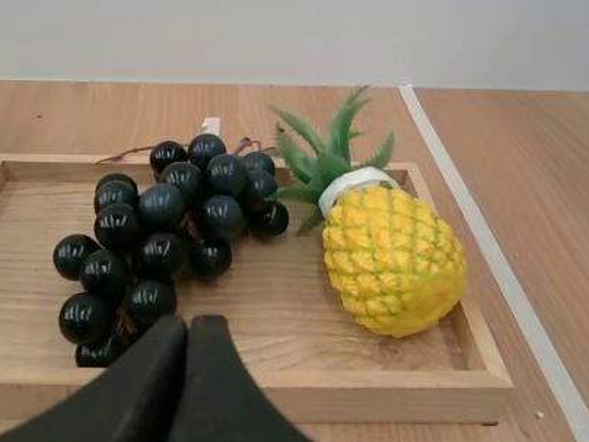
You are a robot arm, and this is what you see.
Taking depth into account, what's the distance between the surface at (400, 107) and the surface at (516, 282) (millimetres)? About 193 mm, straight-line.
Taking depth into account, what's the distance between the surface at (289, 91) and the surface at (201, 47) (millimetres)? About 81 mm, straight-line.
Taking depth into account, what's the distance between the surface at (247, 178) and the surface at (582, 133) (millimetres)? About 302 mm, straight-line.
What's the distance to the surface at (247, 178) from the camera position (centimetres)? Approximately 27.4 cm.
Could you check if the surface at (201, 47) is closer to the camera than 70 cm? yes
